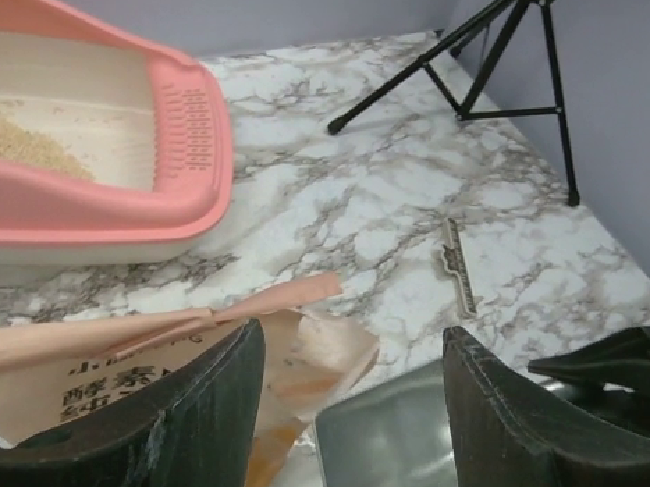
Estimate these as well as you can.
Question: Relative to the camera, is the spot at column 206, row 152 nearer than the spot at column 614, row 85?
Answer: Yes.

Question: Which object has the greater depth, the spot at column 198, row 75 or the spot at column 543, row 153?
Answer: spot at column 543, row 153

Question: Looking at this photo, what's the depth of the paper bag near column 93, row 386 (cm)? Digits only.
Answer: 31.3

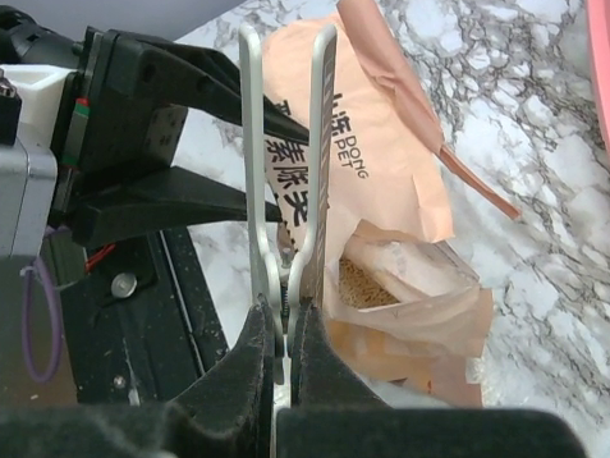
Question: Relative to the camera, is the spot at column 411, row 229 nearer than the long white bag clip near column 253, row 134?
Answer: No.

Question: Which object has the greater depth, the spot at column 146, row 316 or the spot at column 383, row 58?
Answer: spot at column 146, row 316

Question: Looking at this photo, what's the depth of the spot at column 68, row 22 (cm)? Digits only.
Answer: 67.2

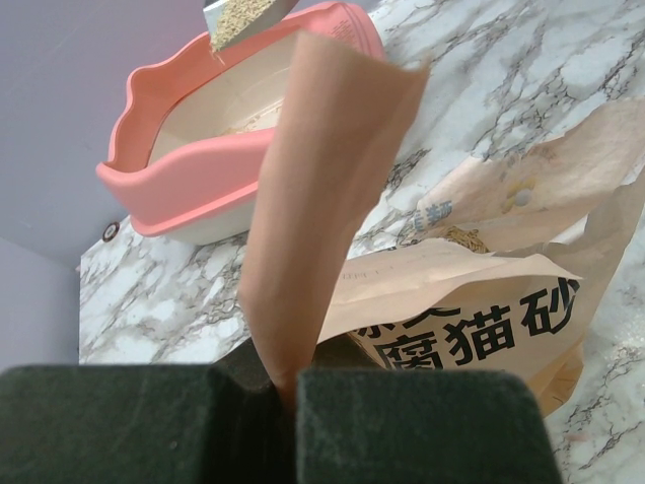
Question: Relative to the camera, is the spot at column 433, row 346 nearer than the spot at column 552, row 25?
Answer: Yes.

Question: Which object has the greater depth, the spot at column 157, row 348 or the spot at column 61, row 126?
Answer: spot at column 61, row 126

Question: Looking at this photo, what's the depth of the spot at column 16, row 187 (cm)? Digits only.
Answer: 61.9

